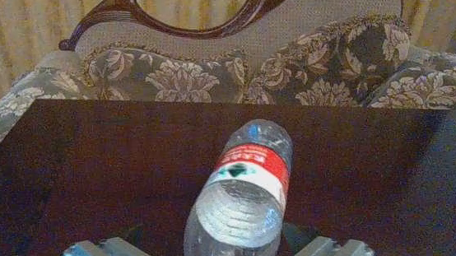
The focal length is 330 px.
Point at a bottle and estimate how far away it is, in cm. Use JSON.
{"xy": [241, 193], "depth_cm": 23.1}
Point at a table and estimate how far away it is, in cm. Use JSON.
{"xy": [56, 176], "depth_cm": 32.2}
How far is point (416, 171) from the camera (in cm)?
37.6
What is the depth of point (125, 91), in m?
1.335
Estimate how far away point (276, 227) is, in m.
0.231
